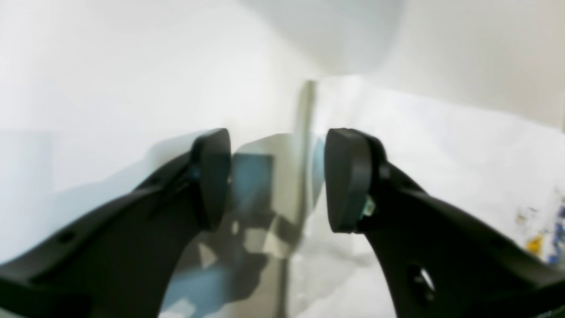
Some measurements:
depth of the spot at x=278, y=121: 131mm
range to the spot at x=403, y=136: 172mm
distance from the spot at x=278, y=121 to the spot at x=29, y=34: 105mm
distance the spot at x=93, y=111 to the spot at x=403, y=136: 179mm
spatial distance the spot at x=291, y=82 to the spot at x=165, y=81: 63mm
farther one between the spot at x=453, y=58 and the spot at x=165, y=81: the spot at x=453, y=58
